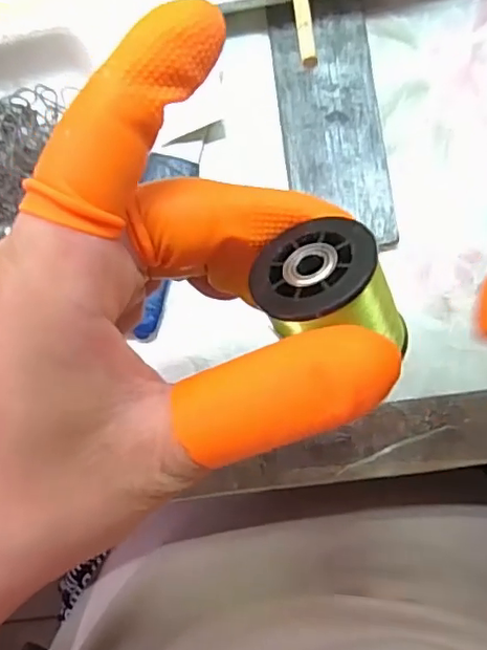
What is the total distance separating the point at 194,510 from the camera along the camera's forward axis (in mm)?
290

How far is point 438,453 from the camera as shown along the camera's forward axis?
0.743ft

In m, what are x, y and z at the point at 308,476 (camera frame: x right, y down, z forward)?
(0.024, 0.057, 0.227)

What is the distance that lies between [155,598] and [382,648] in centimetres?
9.8

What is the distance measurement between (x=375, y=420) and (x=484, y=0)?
0.567 feet

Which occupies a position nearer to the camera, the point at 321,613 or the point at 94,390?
the point at 94,390

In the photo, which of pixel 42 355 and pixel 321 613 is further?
pixel 321 613

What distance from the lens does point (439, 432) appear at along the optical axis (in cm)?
22.7

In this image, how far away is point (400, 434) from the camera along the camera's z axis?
0.227m

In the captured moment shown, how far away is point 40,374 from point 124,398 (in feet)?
0.061

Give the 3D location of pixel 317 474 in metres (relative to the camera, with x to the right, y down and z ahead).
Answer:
(0.028, 0.056, 0.227)

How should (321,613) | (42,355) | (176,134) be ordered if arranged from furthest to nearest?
1. (176,134)
2. (321,613)
3. (42,355)

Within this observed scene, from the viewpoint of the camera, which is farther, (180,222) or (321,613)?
(321,613)

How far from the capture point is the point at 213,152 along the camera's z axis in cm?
24.6

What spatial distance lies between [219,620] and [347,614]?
4.8 centimetres

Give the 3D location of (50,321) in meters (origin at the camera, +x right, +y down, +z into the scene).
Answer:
(-0.036, -0.001, 0.111)

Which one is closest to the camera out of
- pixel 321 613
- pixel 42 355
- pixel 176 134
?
pixel 42 355

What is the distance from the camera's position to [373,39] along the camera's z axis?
251 millimetres

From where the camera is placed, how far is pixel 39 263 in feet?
0.353

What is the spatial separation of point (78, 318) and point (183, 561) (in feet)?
0.592

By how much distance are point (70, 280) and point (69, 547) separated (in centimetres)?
5.6

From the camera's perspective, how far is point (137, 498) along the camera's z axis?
12.2cm

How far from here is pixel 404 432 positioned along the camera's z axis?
22.8 cm
